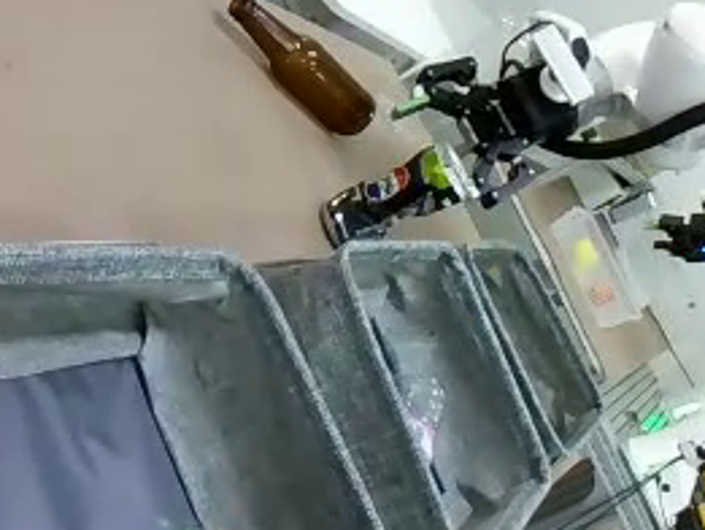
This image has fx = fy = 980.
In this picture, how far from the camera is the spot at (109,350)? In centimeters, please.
50.6

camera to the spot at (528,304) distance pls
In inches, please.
44.3

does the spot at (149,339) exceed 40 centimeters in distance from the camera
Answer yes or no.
yes

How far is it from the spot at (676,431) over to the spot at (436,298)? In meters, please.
1.444

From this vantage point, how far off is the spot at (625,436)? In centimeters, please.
209.1

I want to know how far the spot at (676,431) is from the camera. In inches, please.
81.8

